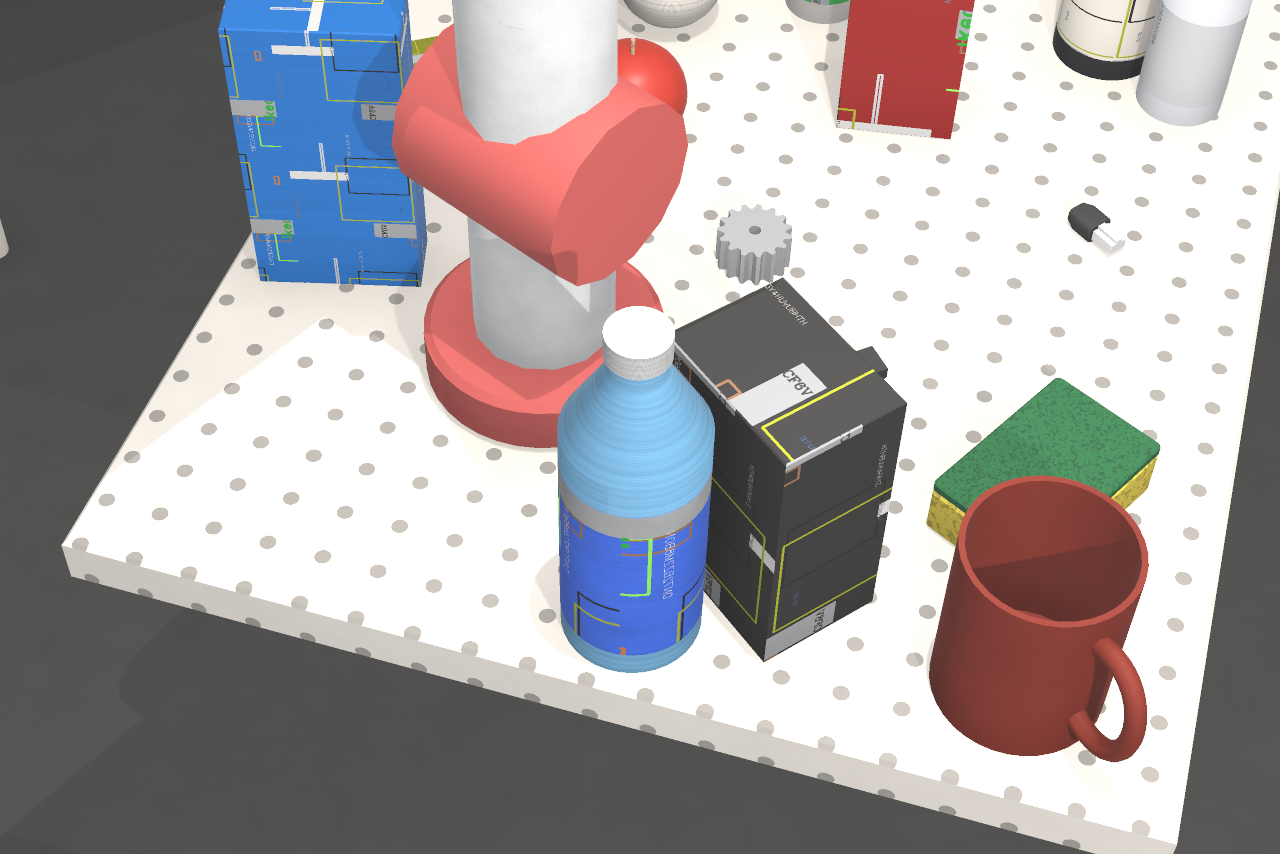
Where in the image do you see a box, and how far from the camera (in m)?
[324, 138], 1.082 m

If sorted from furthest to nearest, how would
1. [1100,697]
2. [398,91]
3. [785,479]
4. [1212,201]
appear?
1. [1212,201]
2. [398,91]
3. [1100,697]
4. [785,479]

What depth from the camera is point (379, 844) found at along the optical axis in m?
1.796

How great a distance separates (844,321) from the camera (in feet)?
3.786

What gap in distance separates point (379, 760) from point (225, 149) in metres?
0.818

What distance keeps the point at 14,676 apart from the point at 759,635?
109.9 cm

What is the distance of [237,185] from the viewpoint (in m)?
2.315

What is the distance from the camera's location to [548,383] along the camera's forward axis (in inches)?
42.29

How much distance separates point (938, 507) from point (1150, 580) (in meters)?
0.111

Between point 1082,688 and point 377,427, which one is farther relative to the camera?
point 377,427

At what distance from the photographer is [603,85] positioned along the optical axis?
95.7cm

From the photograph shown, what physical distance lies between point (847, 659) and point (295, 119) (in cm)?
38.8

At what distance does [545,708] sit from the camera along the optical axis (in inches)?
74.28

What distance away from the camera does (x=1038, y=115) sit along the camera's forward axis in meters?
1.267

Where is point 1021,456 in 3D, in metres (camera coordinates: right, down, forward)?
(0.190, 0.015, 1.049)

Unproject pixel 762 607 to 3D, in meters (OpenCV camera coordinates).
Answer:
(0.057, 0.084, 0.981)

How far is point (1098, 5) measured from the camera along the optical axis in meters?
1.251

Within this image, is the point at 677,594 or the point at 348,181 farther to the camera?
the point at 348,181

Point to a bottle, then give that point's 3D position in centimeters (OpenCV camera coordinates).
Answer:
(634,500), at (-0.2, 3.1, 90.2)
